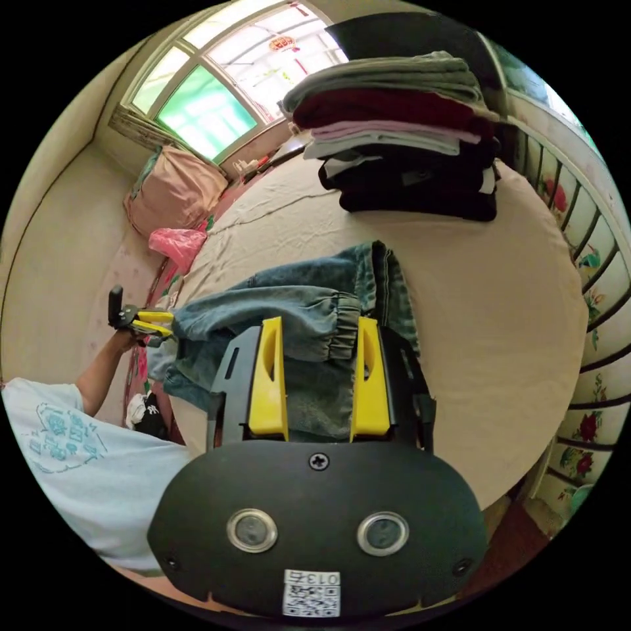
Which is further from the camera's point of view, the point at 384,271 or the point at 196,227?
the point at 196,227

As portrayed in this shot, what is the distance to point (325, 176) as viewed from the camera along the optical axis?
28.3 cm

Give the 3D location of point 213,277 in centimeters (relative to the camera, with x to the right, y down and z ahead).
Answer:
(-34.5, -15.2, 55.9)

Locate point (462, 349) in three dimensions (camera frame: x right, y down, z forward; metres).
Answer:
(0.193, 0.036, 0.193)

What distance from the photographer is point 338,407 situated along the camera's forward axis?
0.206 meters

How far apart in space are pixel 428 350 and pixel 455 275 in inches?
4.91

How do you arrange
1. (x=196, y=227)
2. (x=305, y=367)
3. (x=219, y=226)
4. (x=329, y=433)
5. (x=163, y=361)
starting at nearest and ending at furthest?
(x=329, y=433) → (x=305, y=367) → (x=163, y=361) → (x=219, y=226) → (x=196, y=227)

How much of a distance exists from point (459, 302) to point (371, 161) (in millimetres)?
283

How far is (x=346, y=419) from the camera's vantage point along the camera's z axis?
194mm

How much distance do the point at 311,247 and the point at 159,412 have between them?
3.296ft

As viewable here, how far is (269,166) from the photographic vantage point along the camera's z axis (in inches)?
38.98

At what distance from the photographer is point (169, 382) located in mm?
416

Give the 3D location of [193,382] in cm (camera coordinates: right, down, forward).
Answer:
(-30.1, 14.9, 38.4)

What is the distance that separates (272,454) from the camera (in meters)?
0.047

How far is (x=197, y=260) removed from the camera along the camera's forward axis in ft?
2.319

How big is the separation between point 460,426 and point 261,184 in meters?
1.053

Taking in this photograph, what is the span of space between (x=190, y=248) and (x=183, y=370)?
805mm

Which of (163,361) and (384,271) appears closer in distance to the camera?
(384,271)

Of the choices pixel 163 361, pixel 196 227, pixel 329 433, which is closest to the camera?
pixel 329 433

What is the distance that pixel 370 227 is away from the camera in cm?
32.7

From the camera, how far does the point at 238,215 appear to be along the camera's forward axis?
0.663m

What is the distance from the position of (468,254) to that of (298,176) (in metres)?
0.634

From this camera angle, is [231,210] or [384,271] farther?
[231,210]
